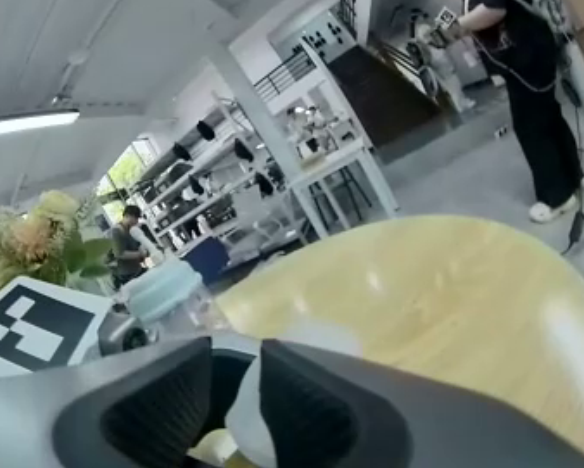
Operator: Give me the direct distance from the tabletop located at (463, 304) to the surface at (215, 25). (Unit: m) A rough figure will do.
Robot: 3.6
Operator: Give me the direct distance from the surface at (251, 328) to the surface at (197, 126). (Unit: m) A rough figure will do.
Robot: 2.6
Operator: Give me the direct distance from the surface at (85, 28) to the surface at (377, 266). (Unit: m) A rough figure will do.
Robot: 2.8
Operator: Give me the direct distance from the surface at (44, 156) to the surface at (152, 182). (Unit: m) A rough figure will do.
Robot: 1.6
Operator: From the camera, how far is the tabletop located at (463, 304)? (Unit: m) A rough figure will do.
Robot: 0.2
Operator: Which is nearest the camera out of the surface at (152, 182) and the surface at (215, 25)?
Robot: surface at (215, 25)
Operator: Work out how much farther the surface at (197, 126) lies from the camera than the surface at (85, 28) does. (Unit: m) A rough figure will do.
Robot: 1.1
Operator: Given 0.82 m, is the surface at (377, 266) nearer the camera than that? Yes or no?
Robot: Yes.
